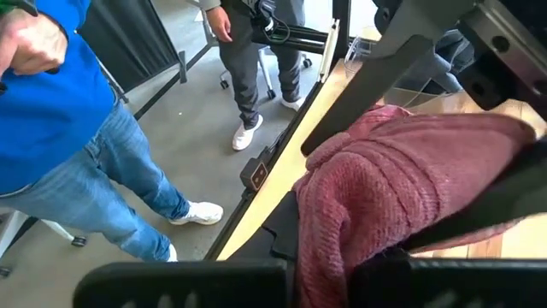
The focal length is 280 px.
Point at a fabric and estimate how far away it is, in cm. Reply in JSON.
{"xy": [385, 188], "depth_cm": 7.2}
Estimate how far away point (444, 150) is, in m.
0.081
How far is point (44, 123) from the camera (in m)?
0.519
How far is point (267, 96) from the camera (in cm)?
196.5
